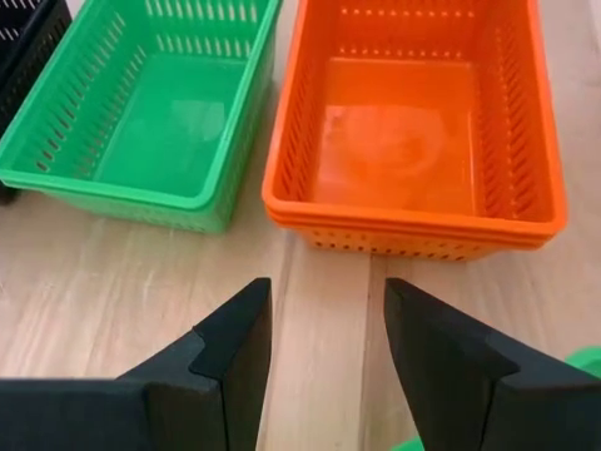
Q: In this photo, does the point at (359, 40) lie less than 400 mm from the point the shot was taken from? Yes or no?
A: Yes
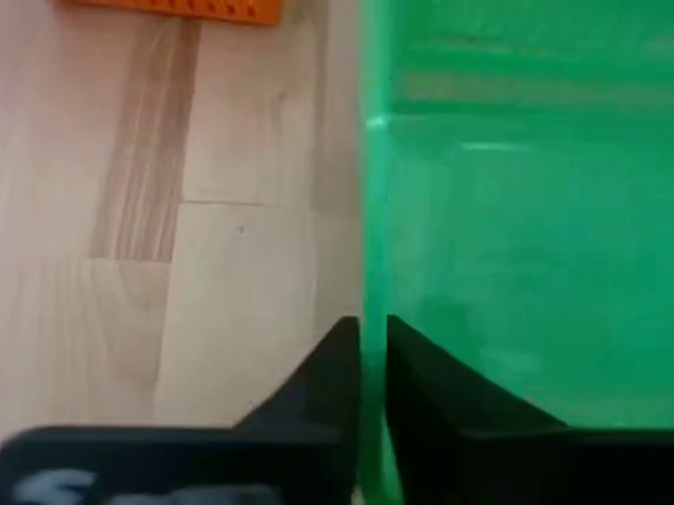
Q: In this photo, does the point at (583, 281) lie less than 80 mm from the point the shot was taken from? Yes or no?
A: No
